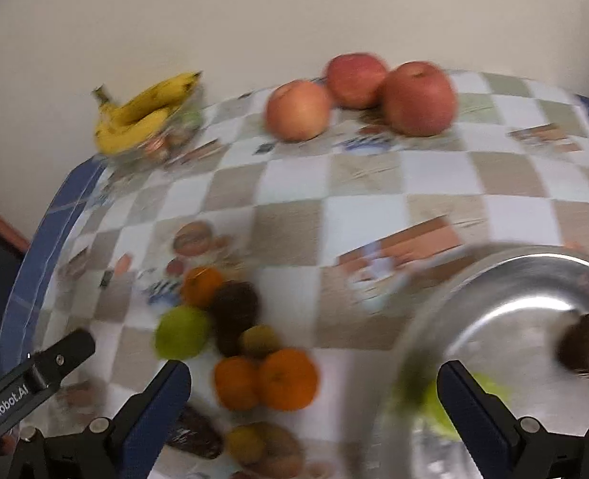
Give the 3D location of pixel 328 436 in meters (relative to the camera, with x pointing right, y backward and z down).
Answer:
(0.020, -0.150, 0.121)

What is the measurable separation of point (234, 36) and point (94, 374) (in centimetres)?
46.4

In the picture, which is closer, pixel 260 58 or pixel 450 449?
pixel 450 449

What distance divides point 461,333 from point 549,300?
0.246 ft

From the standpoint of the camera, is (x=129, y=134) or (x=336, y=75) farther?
(x=129, y=134)

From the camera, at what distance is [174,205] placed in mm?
315

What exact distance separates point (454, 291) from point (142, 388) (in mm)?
252

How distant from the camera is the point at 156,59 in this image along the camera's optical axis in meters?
0.378

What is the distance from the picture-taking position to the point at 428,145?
0.251 metres

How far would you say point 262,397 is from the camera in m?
0.155

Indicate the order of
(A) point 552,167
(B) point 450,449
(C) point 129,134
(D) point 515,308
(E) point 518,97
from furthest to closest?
(C) point 129,134, (E) point 518,97, (A) point 552,167, (D) point 515,308, (B) point 450,449

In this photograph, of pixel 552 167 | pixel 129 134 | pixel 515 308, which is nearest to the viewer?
pixel 515 308

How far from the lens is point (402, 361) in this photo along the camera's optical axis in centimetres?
13.5

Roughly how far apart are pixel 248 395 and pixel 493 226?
208 millimetres

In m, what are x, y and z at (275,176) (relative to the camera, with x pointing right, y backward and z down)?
(-0.019, -0.280, -0.061)

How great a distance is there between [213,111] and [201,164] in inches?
6.04

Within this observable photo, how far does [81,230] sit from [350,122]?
42.6 centimetres

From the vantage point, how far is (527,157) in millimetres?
207

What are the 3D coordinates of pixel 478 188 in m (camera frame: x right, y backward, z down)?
(0.148, -0.204, -0.046)

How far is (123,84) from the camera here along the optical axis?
1.360ft

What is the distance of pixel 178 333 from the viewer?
188 millimetres

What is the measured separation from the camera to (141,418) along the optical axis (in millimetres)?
64

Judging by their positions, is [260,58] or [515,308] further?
[260,58]
